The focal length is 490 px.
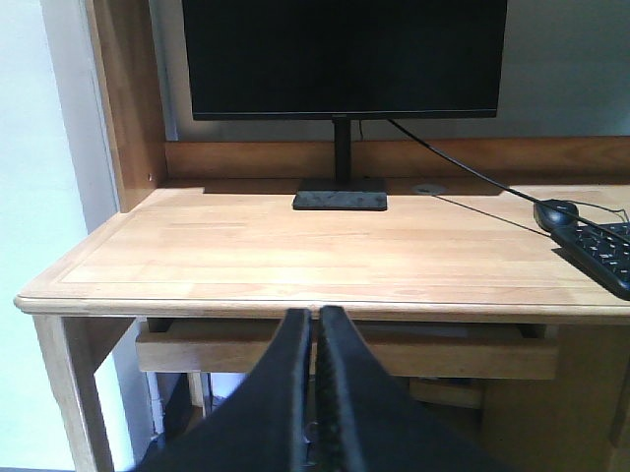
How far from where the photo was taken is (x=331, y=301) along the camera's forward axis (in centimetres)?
57.9

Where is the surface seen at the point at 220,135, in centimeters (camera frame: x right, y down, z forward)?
(-20.6, -17.9, 104.9)

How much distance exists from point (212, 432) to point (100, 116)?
2.807ft

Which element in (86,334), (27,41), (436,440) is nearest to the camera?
(436,440)

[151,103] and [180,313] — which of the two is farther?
[151,103]

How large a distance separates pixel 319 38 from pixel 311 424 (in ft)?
2.575

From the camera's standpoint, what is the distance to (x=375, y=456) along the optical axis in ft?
0.202

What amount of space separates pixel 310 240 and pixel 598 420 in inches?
18.25

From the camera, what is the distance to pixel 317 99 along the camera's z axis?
849mm

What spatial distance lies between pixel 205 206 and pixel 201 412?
61.7cm

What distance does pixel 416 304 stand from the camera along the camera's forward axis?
1.867 feet

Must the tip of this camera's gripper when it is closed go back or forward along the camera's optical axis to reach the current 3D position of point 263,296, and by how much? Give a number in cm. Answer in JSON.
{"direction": "forward", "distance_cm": 47.1}

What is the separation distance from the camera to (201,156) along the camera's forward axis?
103.5 cm

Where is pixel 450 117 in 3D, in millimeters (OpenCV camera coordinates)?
(227, -173, 839)

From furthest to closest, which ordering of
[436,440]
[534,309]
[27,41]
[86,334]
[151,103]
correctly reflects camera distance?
[151,103]
[27,41]
[86,334]
[534,309]
[436,440]

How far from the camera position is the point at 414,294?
588 mm

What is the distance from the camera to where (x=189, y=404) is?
4.070 feet

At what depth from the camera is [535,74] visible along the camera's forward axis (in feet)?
3.428

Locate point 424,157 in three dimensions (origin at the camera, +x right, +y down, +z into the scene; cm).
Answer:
(22.2, -12.6, 101.2)

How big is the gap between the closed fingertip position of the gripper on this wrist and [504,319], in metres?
0.502

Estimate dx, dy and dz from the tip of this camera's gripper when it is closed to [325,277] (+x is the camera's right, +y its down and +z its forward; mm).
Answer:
(11, 47, 512)

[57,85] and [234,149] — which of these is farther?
[234,149]

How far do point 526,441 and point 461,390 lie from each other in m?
0.273

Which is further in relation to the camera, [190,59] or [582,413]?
[190,59]

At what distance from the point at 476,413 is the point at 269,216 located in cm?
81.3

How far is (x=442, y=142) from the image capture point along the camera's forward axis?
101.7 cm

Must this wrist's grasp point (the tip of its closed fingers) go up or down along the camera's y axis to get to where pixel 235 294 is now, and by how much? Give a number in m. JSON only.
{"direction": "down", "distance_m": 0.063}
